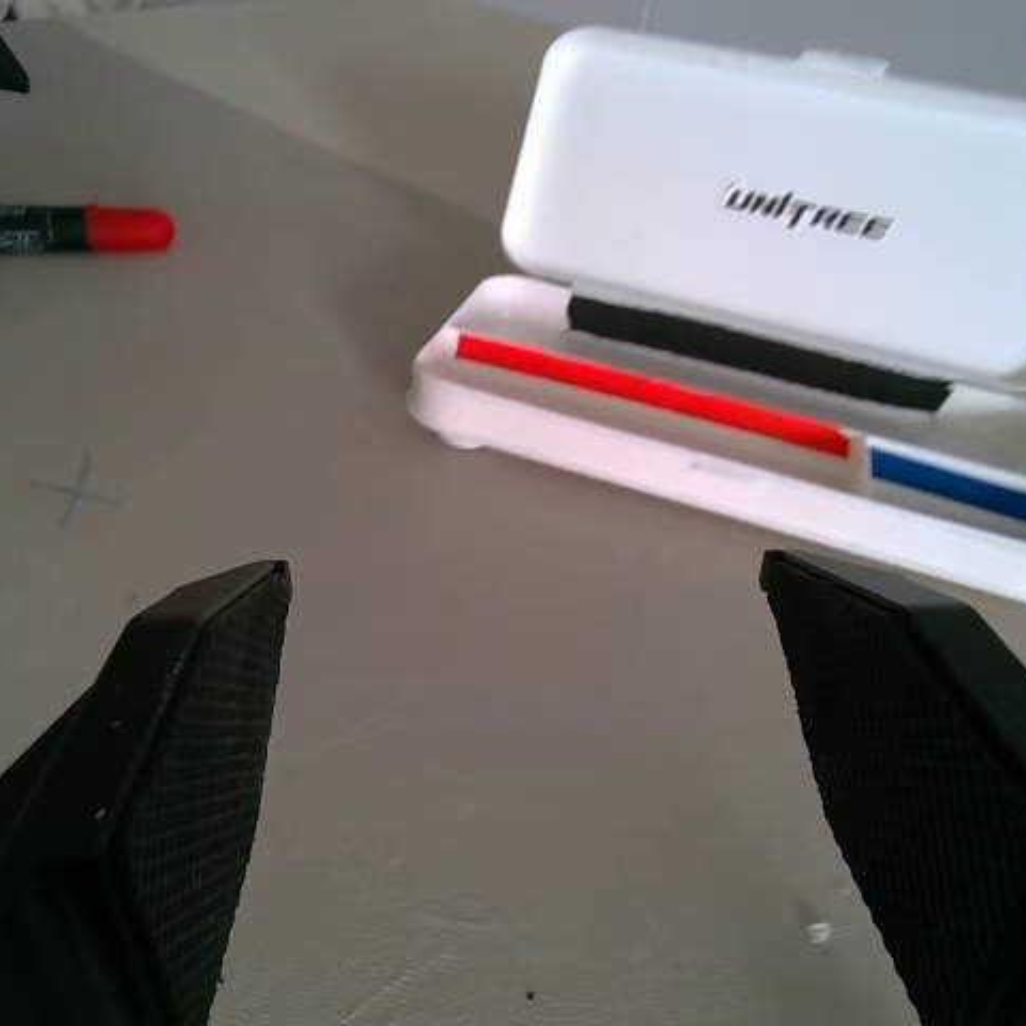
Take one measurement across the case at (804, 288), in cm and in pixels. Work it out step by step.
Real size ≈ 13.1 cm
Endpoints: (745, 517), (861, 70)
Apparent size = √((861 − 745)² + (517 − 70)²) = 462 px
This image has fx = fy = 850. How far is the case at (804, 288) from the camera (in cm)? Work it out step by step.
Depth = focal length × real size ÷ apparent size = 850 × 13.1 ÷ 462 = 24.1 cm
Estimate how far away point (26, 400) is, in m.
0.28
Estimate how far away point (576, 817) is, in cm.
17.7
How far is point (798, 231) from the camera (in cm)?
26.1
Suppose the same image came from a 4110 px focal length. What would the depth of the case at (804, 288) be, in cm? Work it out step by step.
Depth = focal length × real size ÷ apparent size = 4110 × 13.1 ÷ 462 = 116.5 cm
